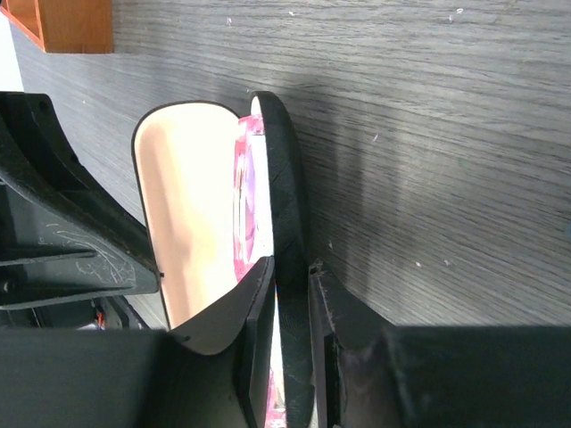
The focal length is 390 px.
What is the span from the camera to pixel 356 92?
14.9cm

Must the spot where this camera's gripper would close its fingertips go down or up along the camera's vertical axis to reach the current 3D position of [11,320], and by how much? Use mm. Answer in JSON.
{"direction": "down", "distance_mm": 104}

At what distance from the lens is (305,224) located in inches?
5.59

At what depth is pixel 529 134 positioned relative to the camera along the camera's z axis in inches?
4.25

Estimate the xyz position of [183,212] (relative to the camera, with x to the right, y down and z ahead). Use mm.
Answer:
(-53, -1, 202)

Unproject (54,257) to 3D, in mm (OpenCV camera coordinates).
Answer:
(-111, 21, 188)

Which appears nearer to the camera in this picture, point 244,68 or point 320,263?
point 320,263

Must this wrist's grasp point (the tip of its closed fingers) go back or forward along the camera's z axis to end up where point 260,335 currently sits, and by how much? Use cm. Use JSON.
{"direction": "back", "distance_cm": 5.7}

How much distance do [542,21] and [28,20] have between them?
0.358 m

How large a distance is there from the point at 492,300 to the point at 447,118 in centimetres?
6.3

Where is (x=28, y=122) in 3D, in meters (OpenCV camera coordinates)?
(-0.133, -0.047, 0.204)

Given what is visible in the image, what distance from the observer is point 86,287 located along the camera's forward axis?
19.8cm

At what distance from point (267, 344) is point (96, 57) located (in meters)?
0.327

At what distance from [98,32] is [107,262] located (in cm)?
19.4

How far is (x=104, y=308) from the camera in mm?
506

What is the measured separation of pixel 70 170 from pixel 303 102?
13.5cm

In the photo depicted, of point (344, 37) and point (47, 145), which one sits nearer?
point (344, 37)

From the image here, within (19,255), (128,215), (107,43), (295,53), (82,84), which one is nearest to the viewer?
(295,53)

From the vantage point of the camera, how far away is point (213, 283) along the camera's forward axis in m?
0.211

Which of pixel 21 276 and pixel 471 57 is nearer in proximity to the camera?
pixel 471 57

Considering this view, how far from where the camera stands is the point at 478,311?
5.21 inches

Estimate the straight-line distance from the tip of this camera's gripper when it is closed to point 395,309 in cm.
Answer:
5.0

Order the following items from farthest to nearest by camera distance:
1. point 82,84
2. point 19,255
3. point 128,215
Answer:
point 82,84 → point 128,215 → point 19,255

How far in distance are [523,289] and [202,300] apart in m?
0.155

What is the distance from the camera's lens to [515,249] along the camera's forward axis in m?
0.118

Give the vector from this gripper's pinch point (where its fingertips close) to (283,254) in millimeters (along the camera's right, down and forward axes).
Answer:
(-3, -6, -14)

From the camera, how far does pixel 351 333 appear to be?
76 millimetres
